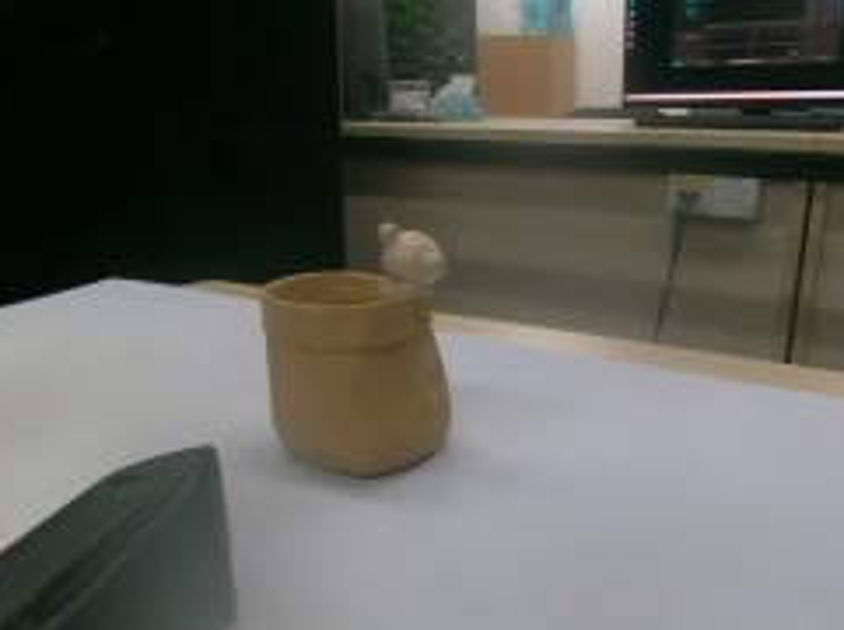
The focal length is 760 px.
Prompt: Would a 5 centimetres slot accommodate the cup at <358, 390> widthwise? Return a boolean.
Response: False

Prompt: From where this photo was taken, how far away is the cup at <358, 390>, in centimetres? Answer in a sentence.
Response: The distance from the camera to the cup at <358, 390> comes out to 32.5 centimetres.

